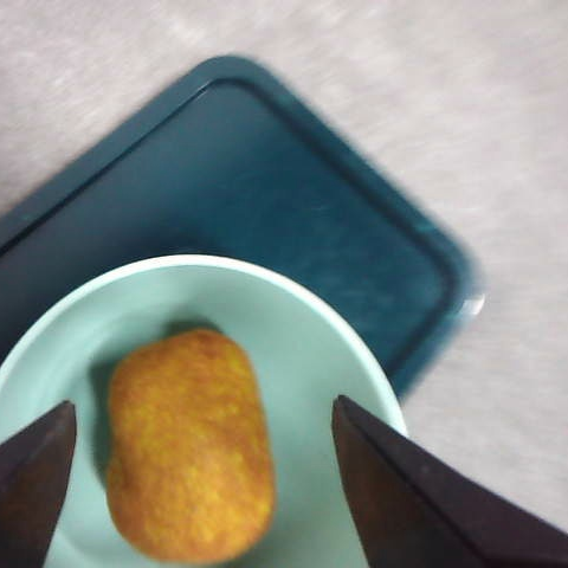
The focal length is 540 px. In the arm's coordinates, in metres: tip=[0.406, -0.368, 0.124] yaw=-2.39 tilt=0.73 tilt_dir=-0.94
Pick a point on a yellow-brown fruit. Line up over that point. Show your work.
Yellow-brown fruit: pixel (192, 444)
Spot straight below the gripper: (195, 432)
Gap right in the picture ≈ -0.001 m
Gap up in the picture ≈ -0.004 m
Picture right, in the arm's axes = (cos(yaw), sin(yaw)) = (cos(-2.39), sin(-2.39)) = (-0.731, -0.683)
Picture up, in the arm's axes = (-sin(yaw), cos(yaw)) = (0.683, -0.731)
Move = gap right * picture right + gap up * picture up = -0.001 * (-0.731, -0.683) + (-0.004) * (0.683, -0.731) = (-0.002, 0.004) m
Goal = tip + move = (0.406, -0.368) + (-0.002, 0.004) = (0.404, -0.364) m
Length of the move = sqrt((-0.002)^2 + 0.004^2) = 0.004 m
Lined up before moving (within 0.02 m)? 0.004 < 0.02, so yes
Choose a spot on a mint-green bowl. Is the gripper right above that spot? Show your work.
Mint-green bowl: pixel (316, 343)
Spot straight below the gripper: (195, 432)
Gap right in the picture ≈ 0.041 m
Gap up in the picture ≈ 0.029 m
Picture right, in the arm's axes = (cos(yaw), sin(yaw)) = (cos(-2.39), sin(-2.39)) = (-0.731, -0.683)
Picture up, in the arm's axes = (-sin(yaw), cos(yaw)) = (0.683, -0.731)
Move = gap right * picture right + gap up * picture up = 0.041 * (-0.731, -0.683) + 0.029 * (0.683, -0.731) = (-0.010, -0.049) m
Goal = tip + move = (0.406, -0.368) + (-0.010, -0.049) = (0.396, -0.417) m
Length of the move = sqrt((-0.010)^2 + (-0.049)^2) = 0.050 m
Lined up (within 0.02 m)? 0.050 >= 0.02, so no
